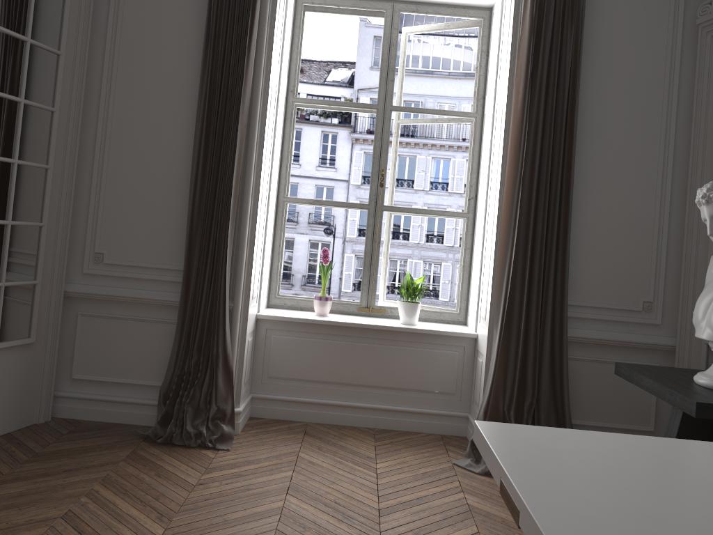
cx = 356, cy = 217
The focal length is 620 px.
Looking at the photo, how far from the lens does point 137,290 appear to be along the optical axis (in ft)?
12.5

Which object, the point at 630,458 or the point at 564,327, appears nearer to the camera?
the point at 630,458

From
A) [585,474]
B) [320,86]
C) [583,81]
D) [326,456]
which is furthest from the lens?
[320,86]

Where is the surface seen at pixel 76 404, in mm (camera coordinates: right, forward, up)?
(-1715, 3766, -1143)

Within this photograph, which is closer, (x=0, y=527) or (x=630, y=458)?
(x=630, y=458)

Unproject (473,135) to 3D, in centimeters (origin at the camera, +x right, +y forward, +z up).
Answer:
(86, 449, 60)

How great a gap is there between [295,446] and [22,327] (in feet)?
5.57

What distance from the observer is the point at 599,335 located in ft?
12.3

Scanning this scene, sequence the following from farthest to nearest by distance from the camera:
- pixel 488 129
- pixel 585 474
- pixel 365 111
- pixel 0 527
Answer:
pixel 365 111 > pixel 488 129 > pixel 0 527 > pixel 585 474

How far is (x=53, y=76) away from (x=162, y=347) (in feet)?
5.65

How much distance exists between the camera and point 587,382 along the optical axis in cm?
376

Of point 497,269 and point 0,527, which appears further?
point 497,269

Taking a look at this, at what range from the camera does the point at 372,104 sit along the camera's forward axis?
450cm

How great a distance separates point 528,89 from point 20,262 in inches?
121

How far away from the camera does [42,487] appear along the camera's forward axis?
280cm

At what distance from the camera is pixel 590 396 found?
376 centimetres

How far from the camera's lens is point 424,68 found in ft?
24.3

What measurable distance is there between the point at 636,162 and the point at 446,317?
5.39 ft

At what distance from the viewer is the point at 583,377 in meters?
3.76

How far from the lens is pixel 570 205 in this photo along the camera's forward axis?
12.3ft

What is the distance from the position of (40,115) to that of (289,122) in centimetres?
165

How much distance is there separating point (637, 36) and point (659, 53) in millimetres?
172

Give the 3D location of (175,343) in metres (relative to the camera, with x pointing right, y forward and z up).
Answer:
(-1.09, 3.70, -0.76)
